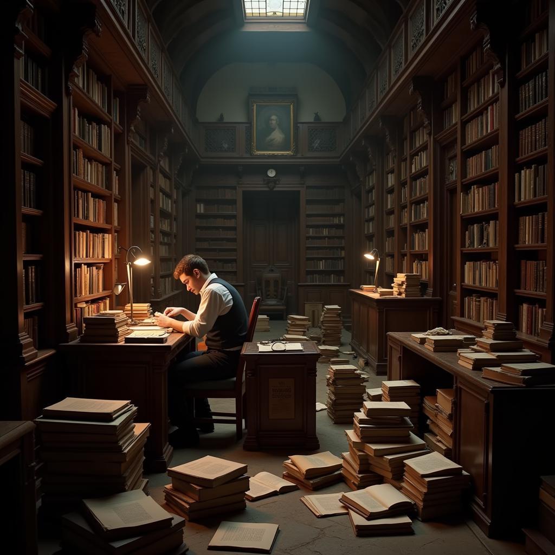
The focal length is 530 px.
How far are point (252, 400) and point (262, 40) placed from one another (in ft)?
29.9

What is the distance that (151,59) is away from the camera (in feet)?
20.0

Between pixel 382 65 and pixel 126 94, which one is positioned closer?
pixel 126 94

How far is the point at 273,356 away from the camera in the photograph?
12.4 ft

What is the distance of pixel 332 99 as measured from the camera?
11.7 meters

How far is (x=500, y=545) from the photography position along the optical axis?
2498mm

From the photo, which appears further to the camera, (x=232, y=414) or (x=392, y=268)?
(x=392, y=268)

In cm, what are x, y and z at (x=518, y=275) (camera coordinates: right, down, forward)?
(192, -2, 420)

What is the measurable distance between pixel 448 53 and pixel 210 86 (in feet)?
24.4

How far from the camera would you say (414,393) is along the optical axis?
12.9 feet

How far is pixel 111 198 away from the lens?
16.9ft

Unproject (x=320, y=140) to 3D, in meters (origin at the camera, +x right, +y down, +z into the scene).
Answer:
(0.92, -2.93, 11.25)

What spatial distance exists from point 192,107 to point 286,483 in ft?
30.5

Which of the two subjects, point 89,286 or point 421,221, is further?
point 421,221

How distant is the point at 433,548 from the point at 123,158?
4605mm

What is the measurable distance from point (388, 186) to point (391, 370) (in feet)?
14.7

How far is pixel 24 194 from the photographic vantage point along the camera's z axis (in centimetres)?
348

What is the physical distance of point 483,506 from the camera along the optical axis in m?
2.65

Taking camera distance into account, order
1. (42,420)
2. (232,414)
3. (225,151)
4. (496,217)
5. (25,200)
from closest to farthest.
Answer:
(42,420) → (25,200) → (232,414) → (496,217) → (225,151)

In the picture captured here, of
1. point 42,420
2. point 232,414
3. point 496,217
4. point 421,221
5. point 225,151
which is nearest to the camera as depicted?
point 42,420

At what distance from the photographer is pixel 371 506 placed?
2773mm

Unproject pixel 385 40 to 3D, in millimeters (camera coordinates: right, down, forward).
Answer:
(1522, -3354, 7473)

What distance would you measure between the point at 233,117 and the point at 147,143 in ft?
15.6
